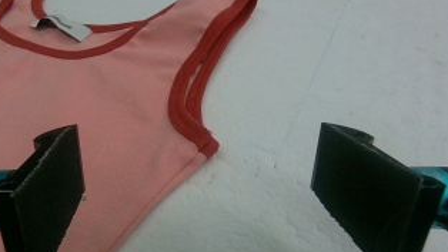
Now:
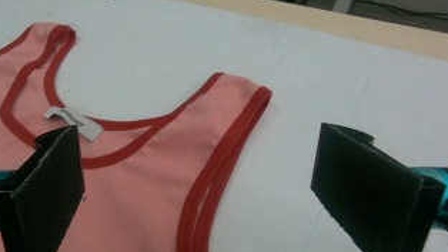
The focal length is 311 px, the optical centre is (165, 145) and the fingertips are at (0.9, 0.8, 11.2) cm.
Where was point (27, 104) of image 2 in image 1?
[14, 18]
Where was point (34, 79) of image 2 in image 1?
[22, 0]
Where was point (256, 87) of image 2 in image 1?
out of view
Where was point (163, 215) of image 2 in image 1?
[153, 88]
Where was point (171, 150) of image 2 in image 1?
[161, 39]
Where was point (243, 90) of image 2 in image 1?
out of view
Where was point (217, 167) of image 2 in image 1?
[208, 46]
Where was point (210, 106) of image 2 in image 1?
out of view
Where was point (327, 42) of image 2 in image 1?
out of view
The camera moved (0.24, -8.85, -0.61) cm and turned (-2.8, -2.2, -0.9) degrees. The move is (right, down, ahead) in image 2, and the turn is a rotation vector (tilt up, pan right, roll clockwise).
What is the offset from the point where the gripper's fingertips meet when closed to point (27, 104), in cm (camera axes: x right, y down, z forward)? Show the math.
Same point in image 1: (14, 18)
Lens distortion: small
With the camera's turn undone = (14, 18) rotated by (2.8, 2.2, 0.9) degrees = (28, 0)
Disparity in y = 0 - 104 = -104 px
Pixels from centre = 0 - 145 = -145 px
Depth = (focal length · move down - pixels from centre · move ahead) / disparity = (311 · (-8.85) - (-145) · (-0.61)) / (-104) = (-2752.35 - 88.45) / (-104) = -2840.8 / (-104) = 27.3 cm
Right of the camera = (x - centre x) · depth / focal length = (27 - 165) · 27.3 / 311 = -12.1 cm
Down from the camera = (y - centre y) · depth / focal length = (104 - 145) · 27.3 / 311 = -3.6 cm
From the fingertips = (right, down, depth) - fingertips = (-12.1, -3.6, 27.3) - (0.9, 0.8, 11.2) = (-13.0, -4.4, 16.1) cm
Is that point where the fingertips would close? no
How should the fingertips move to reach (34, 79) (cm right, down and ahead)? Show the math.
Same point in image 1: (22, 0)
Lens distortion: small
With the camera's turn undone = (22, 0) rotated by (2.8, 2.2, 0.9) degrees = (35, -18)
Disparity in y = -18 - 79 = -97 px
Pixels from centre = -18 - 145 = -163 px
Depth = (focal length · move down - pixels from centre · move ahead) / disparity = (311 · (-8.85) - (-163) · (-0.61)) / (-97) = (-2752.35 - 99.43) / (-97) = -2851.78 / (-97) = 29.4 cm
Right of the camera ≈ -12.4 cm
Down from the camera ≈ -6.4 cm
From the fingertips = (right, down, depth) - fingertips = (-12.4, -6.4, 29.4) - (0.9, 0.8, 11.2) = (-13.3, -7.2, 18.2) cm
Is that point where the fingertips would close? no
